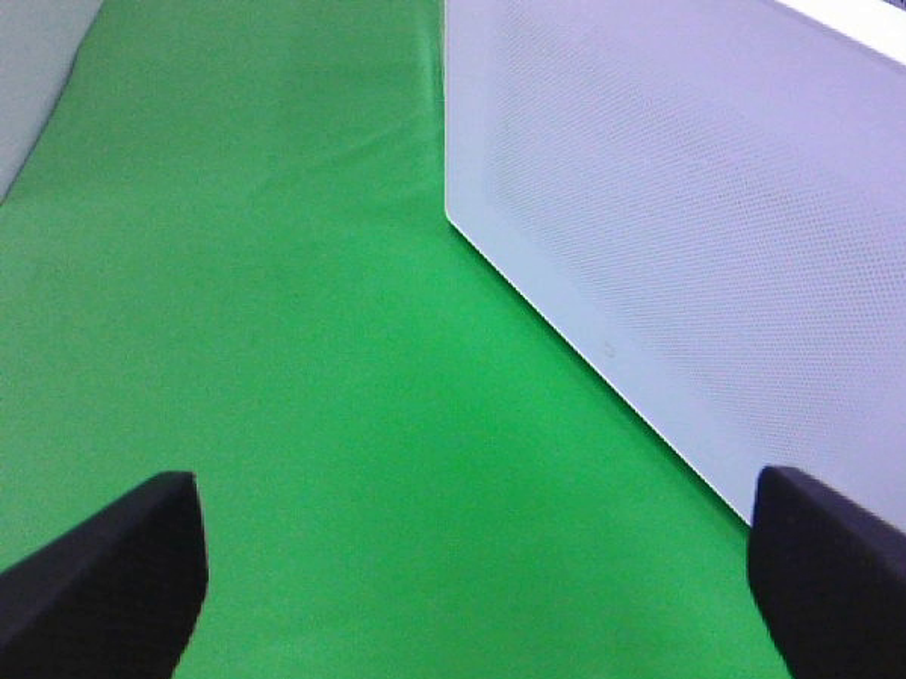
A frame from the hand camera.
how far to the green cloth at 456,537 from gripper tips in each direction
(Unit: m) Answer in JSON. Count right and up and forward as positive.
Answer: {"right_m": -0.010, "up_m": -0.157, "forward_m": 0.211}
